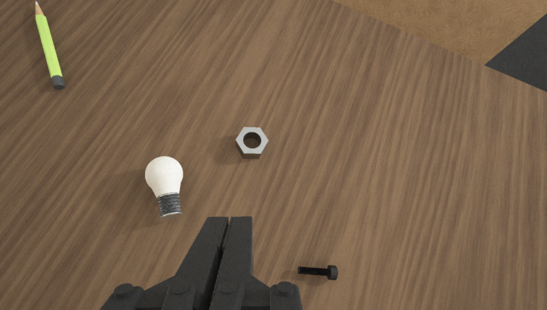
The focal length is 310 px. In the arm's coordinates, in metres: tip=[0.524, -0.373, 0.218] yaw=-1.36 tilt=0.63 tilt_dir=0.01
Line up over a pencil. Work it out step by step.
Pencil: at (49, 50)
Where the gripper would land if lowered straight down: (227, 258)
Error right in the image ≈ -0.170 m
Error up in the image ≈ 0.182 m
Image right, in the arm's axes = (cos(yaw), sin(yaw)) = (cos(-1.36), sin(-1.36)) = (0.209, -0.978)
Image up, in the arm's axes = (-sin(yaw), cos(yaw)) = (0.978, 0.209)
Move = error right × image right + error up × image up = -0.170 × (0.209, -0.978) + 0.182 × (0.978, 0.209) = (0.142, 0.204) m
New position = tip + move = (0.524, -0.373) + (0.142, 0.204) = (0.666, -0.169) m
Length of the move = √(0.142² + 0.204²) = 0.249 m
Lined up already (within 0.02 m)? 0.249 ≥ 0.02, so no
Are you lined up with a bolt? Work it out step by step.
Bolt: at (327, 272)
Where the gripper would land if lowered straight down: (227, 258)
Error right in the image ≈ 0.080 m
Error up in the image ≈ -0.011 m
Image right, in the arm's axes = (cos(yaw), sin(yaw)) = (cos(-1.36), sin(-1.36)) = (0.209, -0.978)
Image up, in the arm's axes = (-sin(yaw), cos(yaw)) = (0.978, 0.209)
Move = error right × image right + error up × image up = 0.080 × (0.209, -0.978) + (-0.011) × (0.978, 0.209) = (0.006, -0.081) m
New position = tip + move = (0.524, -0.373) + (0.006, -0.081) = (0.530, -0.454) m
Length of the move = √(0.006² + (-0.081)²) = 0.081 m
Lined up (within 0.02 m)? 0.081 ≥ 0.02, so no
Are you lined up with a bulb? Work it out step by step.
Bulb: at (166, 185)
Where the gripper would land if lowered straight down: (227, 258)
Error right in the image ≈ -0.049 m
Error up in the image ≈ 0.052 m
Image right, in the arm's axes = (cos(yaw), sin(yaw)) = (cos(-1.36), sin(-1.36)) = (0.209, -0.978)
Image up, in the arm's axes = (-sin(yaw), cos(yaw)) = (0.978, 0.209)
Move = error right × image right + error up × image up = -0.049 × (0.209, -0.978) + 0.052 × (0.978, 0.209) = (0.041, 0.059) m
New position = tip + move = (0.524, -0.373) + (0.041, 0.059) = (0.565, -0.314) m
Length of the move = √(0.041² + 0.059²) = 0.072 m
Lined up (within 0.02 m)? 0.072 ≥ 0.02, so no
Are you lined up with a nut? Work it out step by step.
Nut: at (253, 135)
Where the gripper would land if lowered straight down: (227, 258)
Error right in the image ≈ 0.020 m
Error up in the image ≈ 0.107 m
Image right, in the arm's axes = (cos(yaw), sin(yaw)) = (cos(-1.36), sin(-1.36)) = (0.209, -0.978)
Image up, in the arm's axes = (-sin(yaw), cos(yaw)) = (0.978, 0.209)
Move = error right × image right + error up × image up = 0.020 × (0.209, -0.978) + 0.107 × (0.978, 0.209) = (0.109, 0.003) m
New position = tip + move = (0.524, -0.373) + (0.109, 0.003) = (0.633, -0.370) m
Length of the move = √(0.109² + 0.003²) = 0.109 m
Lined up (within 0.02 m)? 0.109 ≥ 0.02, so no
